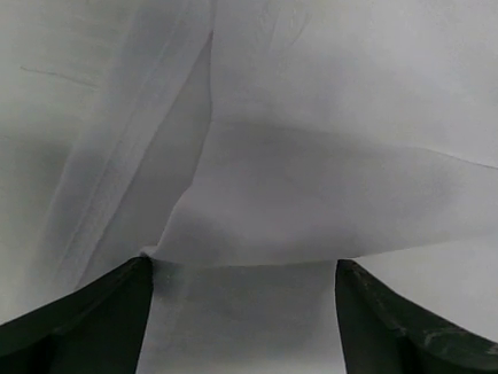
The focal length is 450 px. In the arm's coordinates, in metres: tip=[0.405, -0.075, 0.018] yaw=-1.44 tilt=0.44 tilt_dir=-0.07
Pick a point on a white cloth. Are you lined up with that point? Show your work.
White cloth: pixel (415, 101)
Spot straight below the gripper: (241, 265)
Error right in the image ~ 0.051 m
Error up in the image ~ 0.054 m
Image right, in the arm's axes = (cos(yaw), sin(yaw)) = (cos(-1.44), sin(-1.44)) = (0.130, -0.991)
Image up, in the arm's axes = (-sin(yaw), cos(yaw)) = (0.991, 0.130)
Move = error right * image right + error up * image up = 0.051 * (0.130, -0.991) + 0.054 * (0.991, 0.130) = (0.060, -0.044) m
New position = tip + move = (0.405, -0.075) + (0.060, -0.044) = (0.465, -0.119) m
Length of the move = sqrt(0.060**2 + (-0.044)**2) = 0.074 m
Lined up (within 0.02 m)? 0.074 >= 0.02, so no
